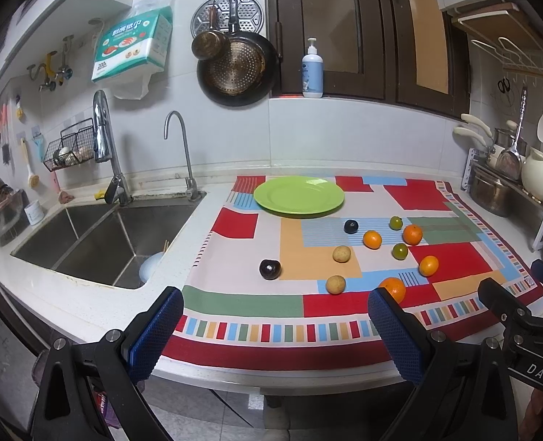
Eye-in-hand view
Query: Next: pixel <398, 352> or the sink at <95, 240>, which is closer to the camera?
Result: Pixel <398, 352>, by the look of it.
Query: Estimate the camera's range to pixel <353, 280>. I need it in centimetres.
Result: It's about 30.3 centimetres away.
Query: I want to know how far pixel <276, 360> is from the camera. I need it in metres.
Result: The camera is 0.206 metres from pixel <276, 360>.
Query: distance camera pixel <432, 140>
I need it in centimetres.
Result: Depth: 55.7 centimetres.
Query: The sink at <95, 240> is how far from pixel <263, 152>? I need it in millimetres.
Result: Best guess: 578 millimetres.
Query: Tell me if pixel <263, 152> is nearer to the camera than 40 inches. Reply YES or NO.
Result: YES
